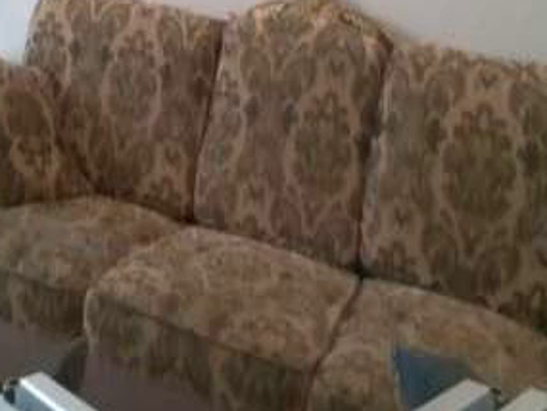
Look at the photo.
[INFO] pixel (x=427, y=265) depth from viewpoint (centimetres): 176
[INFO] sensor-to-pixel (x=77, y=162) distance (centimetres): 200
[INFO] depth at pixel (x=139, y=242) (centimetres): 174
